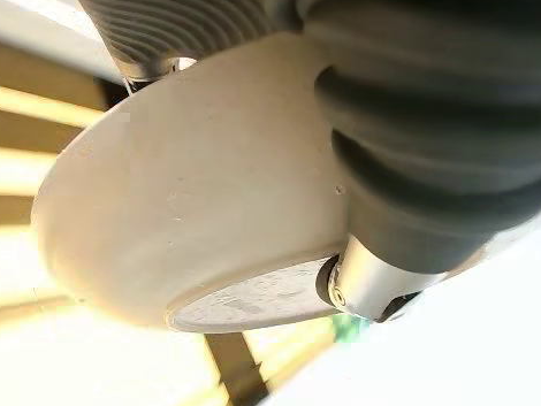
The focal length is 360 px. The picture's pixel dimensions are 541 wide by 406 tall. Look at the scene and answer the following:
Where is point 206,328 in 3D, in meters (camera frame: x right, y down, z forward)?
(-0.033, 0.065, 0.179)

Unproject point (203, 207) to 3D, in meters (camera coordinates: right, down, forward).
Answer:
(-0.019, 0.001, 0.102)

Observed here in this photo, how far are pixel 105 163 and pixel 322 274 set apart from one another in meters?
0.079

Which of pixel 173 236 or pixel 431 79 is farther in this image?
pixel 173 236

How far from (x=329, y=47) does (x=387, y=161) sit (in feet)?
0.075

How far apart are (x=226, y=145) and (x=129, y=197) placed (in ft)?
0.113

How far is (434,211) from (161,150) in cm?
7.0

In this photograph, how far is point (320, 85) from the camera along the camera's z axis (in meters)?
0.071

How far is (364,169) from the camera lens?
2.94 inches

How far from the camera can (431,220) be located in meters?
0.072

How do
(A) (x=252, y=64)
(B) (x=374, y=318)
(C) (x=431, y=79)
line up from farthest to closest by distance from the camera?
(B) (x=374, y=318) → (A) (x=252, y=64) → (C) (x=431, y=79)

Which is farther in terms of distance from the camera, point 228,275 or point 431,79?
point 228,275

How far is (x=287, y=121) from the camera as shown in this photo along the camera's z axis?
0.091 metres

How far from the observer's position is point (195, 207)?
102 millimetres

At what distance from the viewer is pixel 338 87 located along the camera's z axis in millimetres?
66

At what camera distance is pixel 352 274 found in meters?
0.108

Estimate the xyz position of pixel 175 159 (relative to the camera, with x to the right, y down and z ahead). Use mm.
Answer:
(-26, -12, 100)

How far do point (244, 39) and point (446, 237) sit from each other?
0.062 meters

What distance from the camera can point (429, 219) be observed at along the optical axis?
0.072 m

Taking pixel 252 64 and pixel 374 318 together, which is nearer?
pixel 252 64

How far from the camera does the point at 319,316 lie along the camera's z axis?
230 millimetres

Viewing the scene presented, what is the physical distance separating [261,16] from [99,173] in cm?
6.3

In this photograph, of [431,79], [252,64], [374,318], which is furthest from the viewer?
[374,318]
